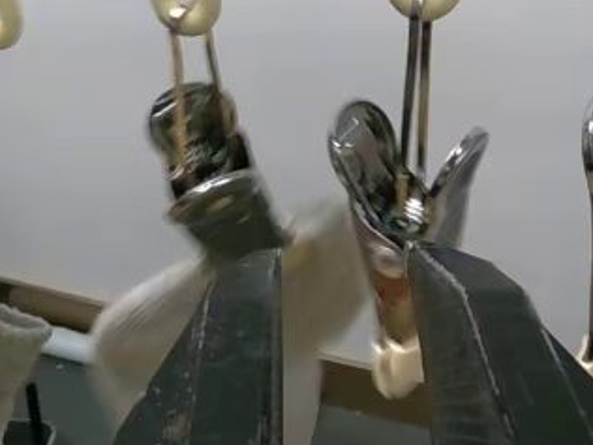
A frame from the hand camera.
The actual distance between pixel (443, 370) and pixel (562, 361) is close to 1.6 centimeters.
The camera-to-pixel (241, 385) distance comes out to 7.1 centimeters.
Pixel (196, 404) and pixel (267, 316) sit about 1.3 centimeters from each other.
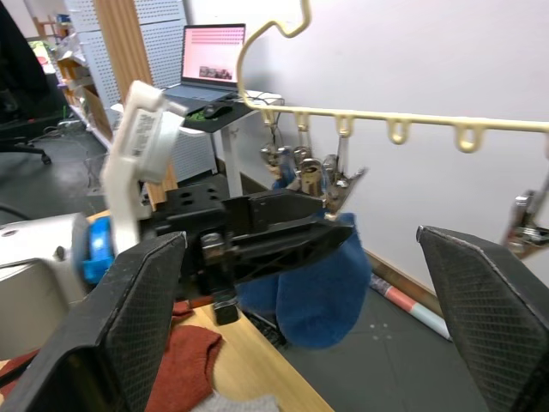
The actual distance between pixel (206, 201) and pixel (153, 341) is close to 9.8 centimeters.
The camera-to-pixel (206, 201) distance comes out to 17.0 centimeters.
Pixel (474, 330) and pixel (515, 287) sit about 1.8 centimeters from each other.
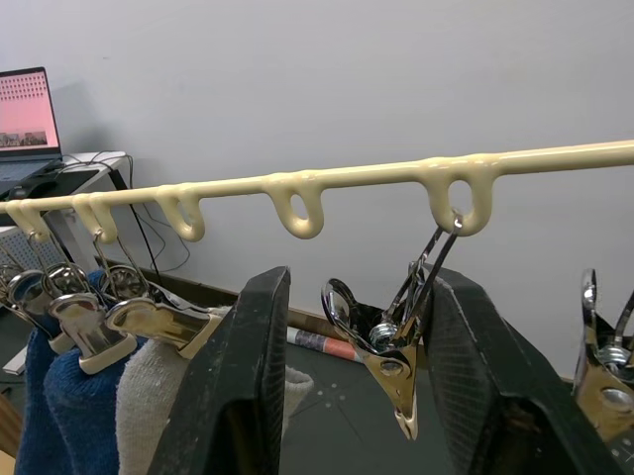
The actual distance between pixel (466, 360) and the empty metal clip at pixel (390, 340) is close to 2.0 centimeters.
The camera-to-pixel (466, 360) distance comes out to 6.9 centimeters.
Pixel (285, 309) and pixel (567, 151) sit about 6.8 centimeters from each other.
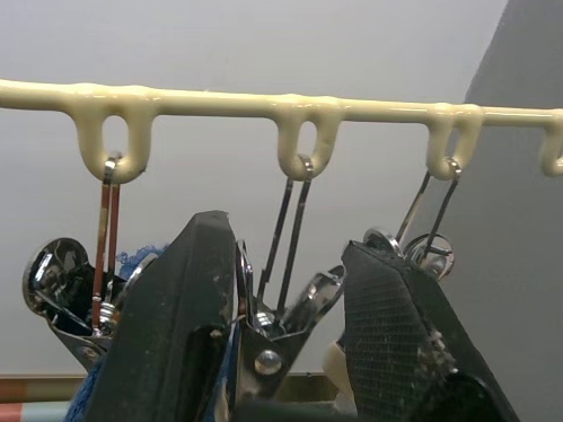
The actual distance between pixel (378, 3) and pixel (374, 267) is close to 55.7 centimeters.
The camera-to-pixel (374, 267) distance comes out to 9.4 centimeters.
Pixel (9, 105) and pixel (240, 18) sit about 47.0 centimeters from each other.
